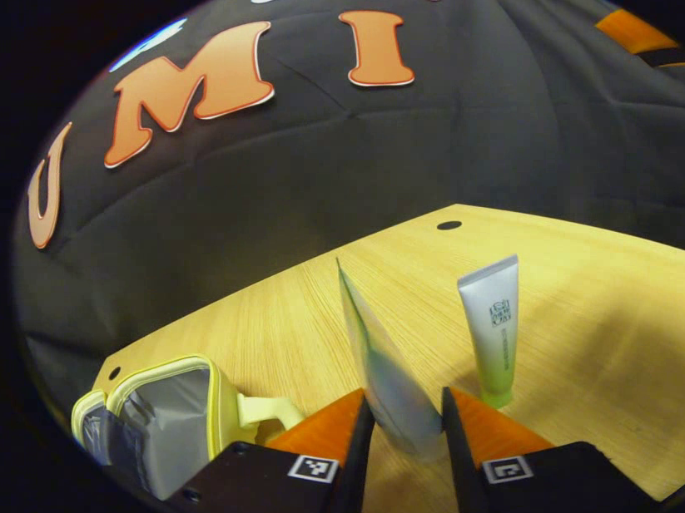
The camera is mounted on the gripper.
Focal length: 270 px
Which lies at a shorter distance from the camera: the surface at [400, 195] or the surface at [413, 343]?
The surface at [413, 343]
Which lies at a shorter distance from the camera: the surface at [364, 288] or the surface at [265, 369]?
The surface at [265, 369]
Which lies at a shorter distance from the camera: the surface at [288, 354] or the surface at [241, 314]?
The surface at [288, 354]
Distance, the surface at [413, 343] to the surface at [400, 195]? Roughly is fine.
192 millimeters
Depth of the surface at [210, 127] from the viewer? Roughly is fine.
166 millimeters
